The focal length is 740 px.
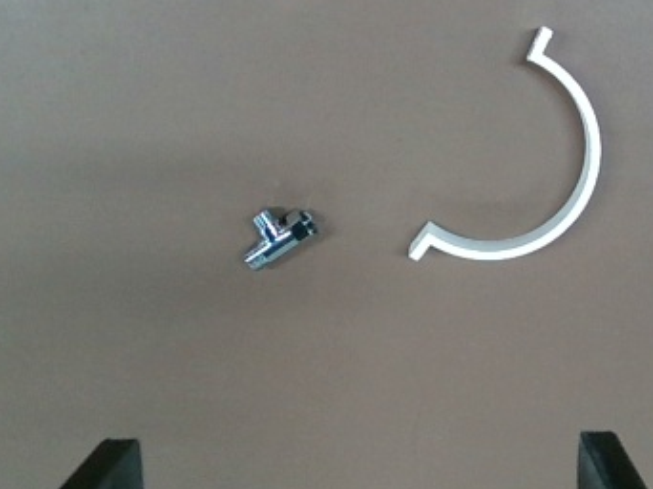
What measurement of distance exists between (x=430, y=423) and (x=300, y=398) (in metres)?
0.11

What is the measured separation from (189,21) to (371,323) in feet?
0.88

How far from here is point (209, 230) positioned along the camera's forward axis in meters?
0.59

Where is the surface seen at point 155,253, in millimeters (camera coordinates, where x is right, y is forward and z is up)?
(-132, 600, -5)

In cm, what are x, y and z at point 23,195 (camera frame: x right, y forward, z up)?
(-23.5, 60.4, 4.0)

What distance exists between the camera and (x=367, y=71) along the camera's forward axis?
536 millimetres

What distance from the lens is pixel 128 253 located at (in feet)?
1.98

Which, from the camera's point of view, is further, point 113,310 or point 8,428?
point 8,428

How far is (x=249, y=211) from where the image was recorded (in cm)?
57.9

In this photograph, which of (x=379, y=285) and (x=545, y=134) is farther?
(x=379, y=285)

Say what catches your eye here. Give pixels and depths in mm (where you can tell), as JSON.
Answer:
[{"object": "small shiny metal fitting", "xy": [281, 237], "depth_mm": 564}, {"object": "thin white plastic half-ring", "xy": [592, 153]}]

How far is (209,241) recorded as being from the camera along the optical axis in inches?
23.27

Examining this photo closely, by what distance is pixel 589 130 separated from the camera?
505mm

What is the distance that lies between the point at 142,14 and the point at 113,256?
19.0 cm

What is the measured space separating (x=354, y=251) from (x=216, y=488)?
0.777 feet

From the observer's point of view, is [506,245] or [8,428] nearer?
[506,245]

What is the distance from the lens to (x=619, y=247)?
542 millimetres

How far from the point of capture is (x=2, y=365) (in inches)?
25.49
